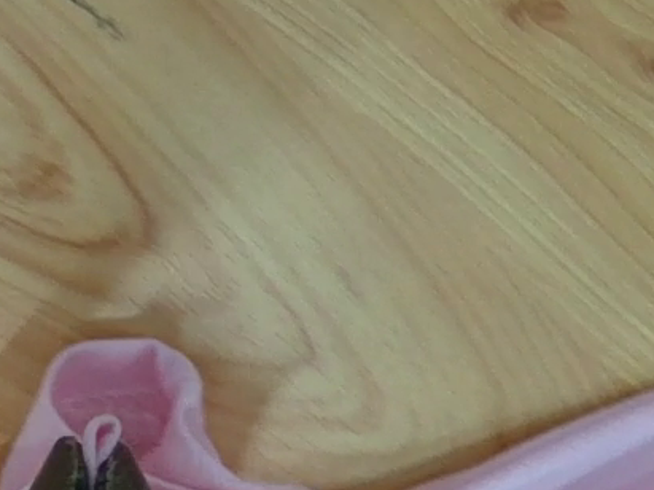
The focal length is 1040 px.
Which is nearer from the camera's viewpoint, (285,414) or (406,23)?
(406,23)

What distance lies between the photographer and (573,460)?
196 mm

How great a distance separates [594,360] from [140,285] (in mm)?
81

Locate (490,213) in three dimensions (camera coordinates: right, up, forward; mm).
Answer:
(25, 5, 177)

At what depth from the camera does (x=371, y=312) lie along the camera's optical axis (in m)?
0.18

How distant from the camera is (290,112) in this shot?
0.16m

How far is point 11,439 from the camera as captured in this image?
0.17 metres

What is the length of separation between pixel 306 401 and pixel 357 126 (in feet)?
0.16

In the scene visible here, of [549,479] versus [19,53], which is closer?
[19,53]

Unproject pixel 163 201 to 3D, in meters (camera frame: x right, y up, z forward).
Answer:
(-0.026, 0.007, 0.162)

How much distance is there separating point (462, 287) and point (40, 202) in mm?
71

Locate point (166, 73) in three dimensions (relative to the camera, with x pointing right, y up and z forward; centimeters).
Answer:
(-2.4, 2.5, 15.4)

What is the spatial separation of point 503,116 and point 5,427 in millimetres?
95

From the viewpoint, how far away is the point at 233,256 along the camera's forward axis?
0.17 meters

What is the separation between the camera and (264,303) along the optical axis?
173 millimetres

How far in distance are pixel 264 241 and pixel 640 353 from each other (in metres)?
0.07

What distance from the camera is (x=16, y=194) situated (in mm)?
155

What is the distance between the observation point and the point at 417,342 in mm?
183

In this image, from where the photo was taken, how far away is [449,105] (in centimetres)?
16.8
